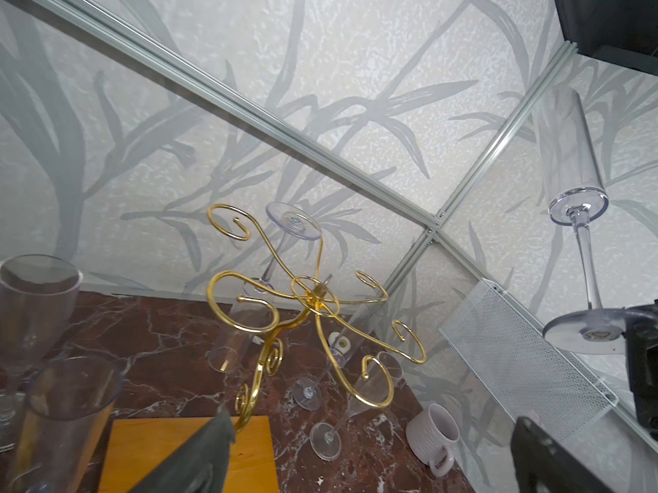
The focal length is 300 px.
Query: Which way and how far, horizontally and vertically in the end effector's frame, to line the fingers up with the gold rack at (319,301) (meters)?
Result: 0.051 m left; 0.081 m down
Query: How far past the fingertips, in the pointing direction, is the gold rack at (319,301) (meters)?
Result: 0.194 m
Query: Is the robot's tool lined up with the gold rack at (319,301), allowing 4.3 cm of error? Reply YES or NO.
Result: NO
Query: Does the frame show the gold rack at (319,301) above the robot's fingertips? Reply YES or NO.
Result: YES
